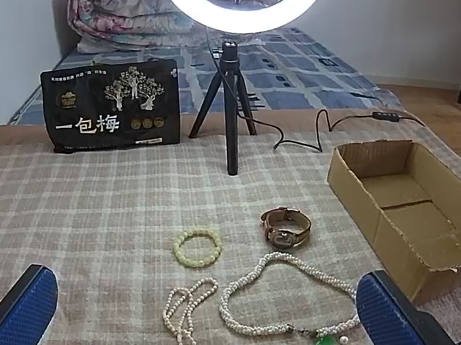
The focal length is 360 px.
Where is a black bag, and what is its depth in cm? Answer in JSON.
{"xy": [114, 114], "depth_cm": 59.8}
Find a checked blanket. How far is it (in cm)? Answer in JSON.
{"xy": [84, 220], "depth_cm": 46.4}
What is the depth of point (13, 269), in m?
0.379
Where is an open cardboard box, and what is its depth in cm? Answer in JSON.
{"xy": [413, 208], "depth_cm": 47.6}
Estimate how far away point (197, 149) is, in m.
0.622
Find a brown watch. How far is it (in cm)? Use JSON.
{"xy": [286, 227], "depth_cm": 46.0}
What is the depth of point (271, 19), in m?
0.497
